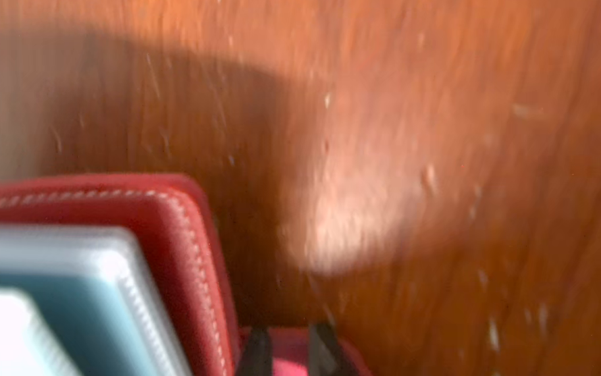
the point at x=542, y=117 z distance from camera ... 6.6 cm
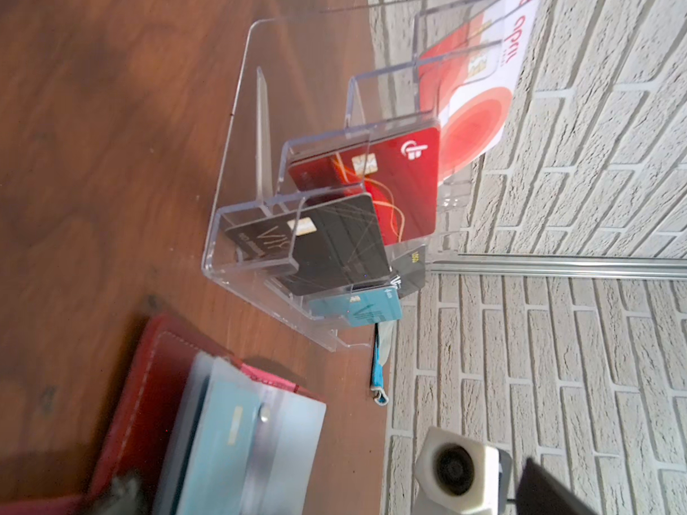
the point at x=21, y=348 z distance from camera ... 7.3 cm
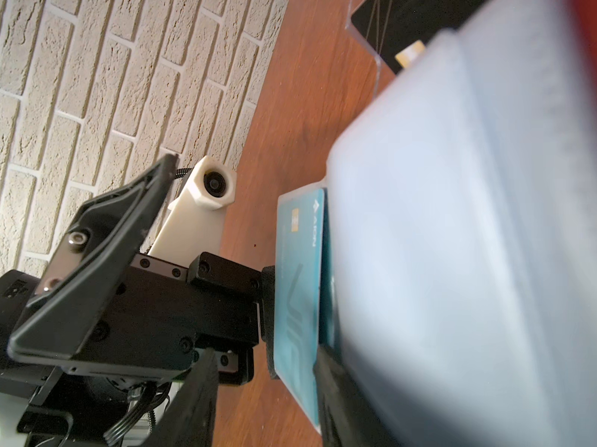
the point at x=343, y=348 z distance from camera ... 9.4 cm
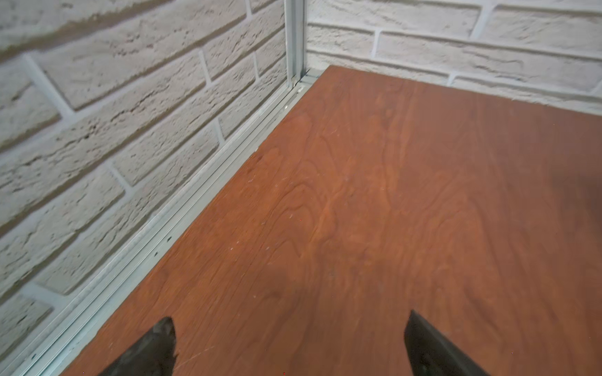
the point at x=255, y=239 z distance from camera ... 24.6 cm
